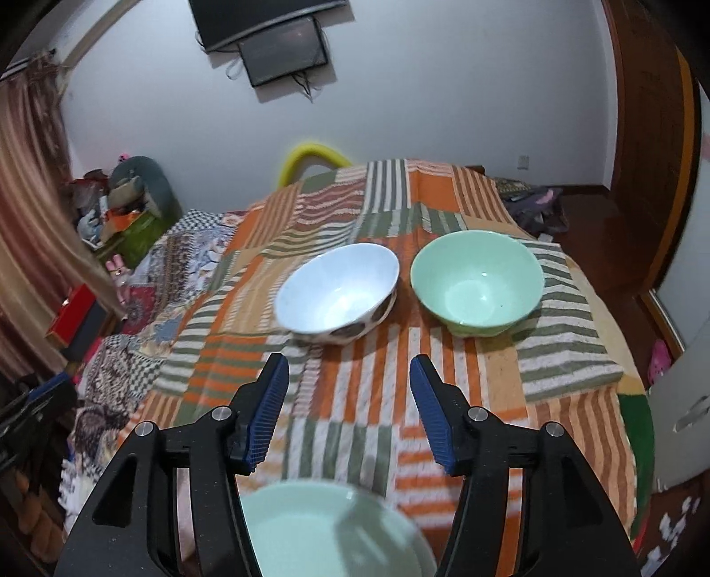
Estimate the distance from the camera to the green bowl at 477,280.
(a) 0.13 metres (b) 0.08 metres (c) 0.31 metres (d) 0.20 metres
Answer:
(c) 0.31 metres
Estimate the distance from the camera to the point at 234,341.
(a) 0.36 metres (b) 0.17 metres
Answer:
(a) 0.36 metres
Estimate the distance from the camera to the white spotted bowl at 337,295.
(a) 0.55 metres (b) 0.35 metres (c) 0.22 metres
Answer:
(b) 0.35 metres
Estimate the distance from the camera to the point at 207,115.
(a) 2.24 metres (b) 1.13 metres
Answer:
(b) 1.13 metres
